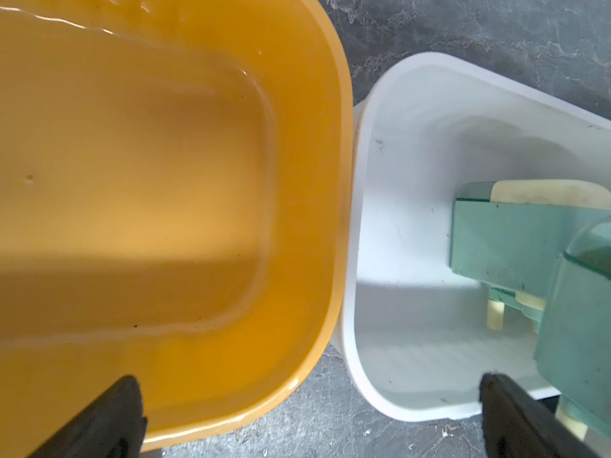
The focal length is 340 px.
1. In a top-bottom mirrored copy of this photo, which side shows the white bin at pixel <453, 126>, left or right?
right
2. To centre the yellow bin at pixel <83, 102>, which direction would be counterproductive to pan, left or right?
right
